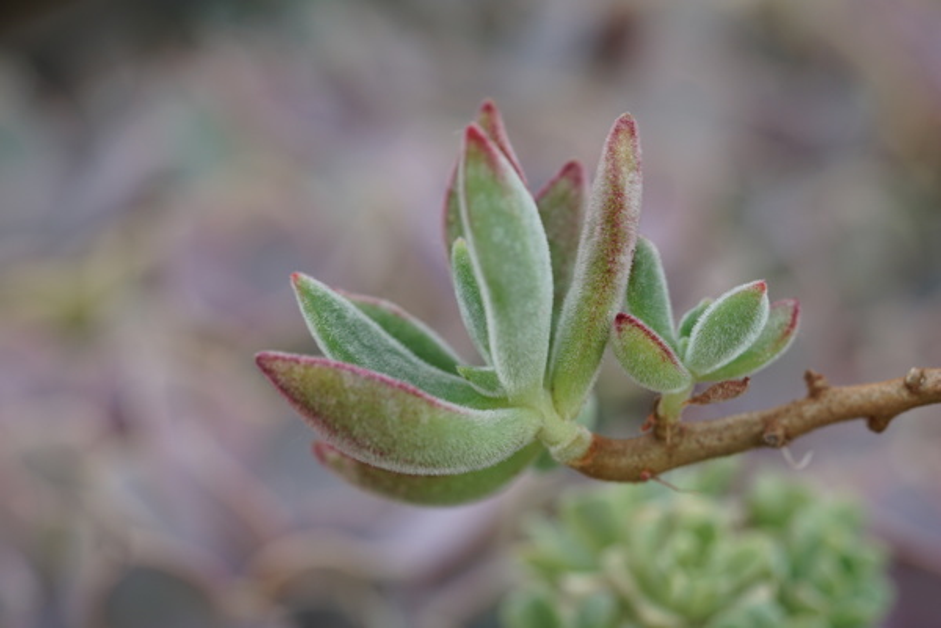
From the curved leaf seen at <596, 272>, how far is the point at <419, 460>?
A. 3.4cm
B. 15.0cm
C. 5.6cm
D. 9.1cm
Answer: A. 3.4cm
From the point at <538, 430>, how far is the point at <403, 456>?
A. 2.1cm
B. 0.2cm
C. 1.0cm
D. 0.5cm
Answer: A. 2.1cm
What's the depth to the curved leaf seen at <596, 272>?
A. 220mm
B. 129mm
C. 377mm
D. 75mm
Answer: A. 220mm
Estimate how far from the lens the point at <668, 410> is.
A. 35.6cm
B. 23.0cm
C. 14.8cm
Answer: B. 23.0cm
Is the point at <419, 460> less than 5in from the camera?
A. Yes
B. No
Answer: B. No
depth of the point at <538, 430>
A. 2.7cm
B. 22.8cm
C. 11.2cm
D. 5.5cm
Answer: B. 22.8cm
